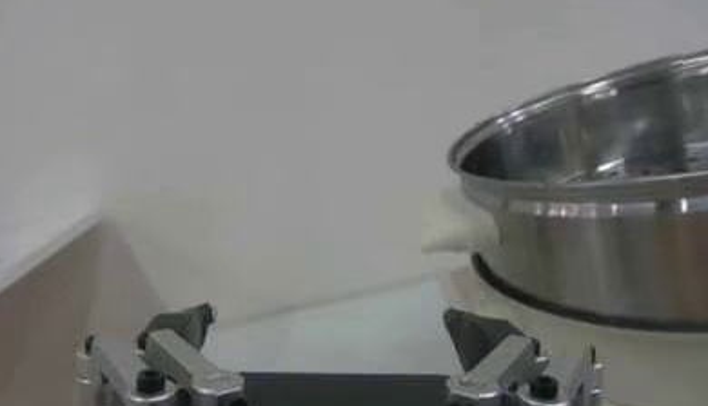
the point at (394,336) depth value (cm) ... 66.9
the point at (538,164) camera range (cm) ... 49.3
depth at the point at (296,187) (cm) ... 75.3
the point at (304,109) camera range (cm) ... 72.8
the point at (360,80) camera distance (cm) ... 71.8
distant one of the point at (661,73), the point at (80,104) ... point at (80,104)
